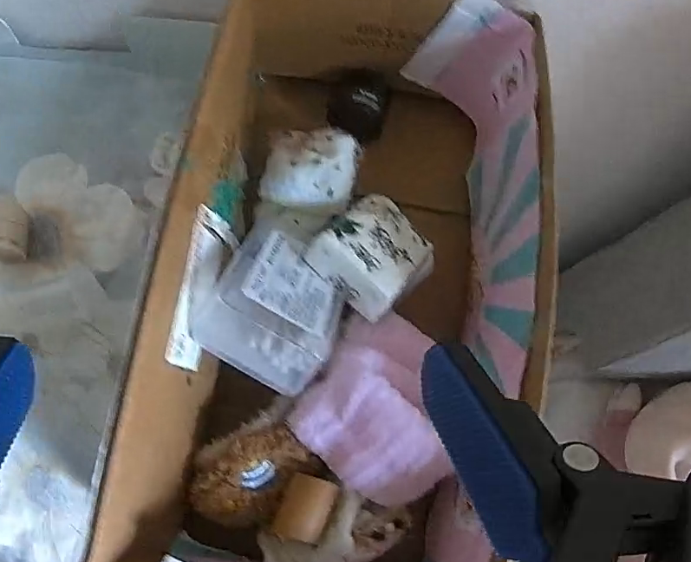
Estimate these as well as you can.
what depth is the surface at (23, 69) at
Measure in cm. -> 29.4 cm
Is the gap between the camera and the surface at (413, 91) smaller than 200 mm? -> No
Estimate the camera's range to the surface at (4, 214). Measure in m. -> 0.258 m
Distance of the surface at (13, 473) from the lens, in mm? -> 242 mm
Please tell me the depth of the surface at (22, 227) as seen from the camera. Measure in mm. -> 269 mm
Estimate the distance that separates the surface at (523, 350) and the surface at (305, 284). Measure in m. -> 0.105 m
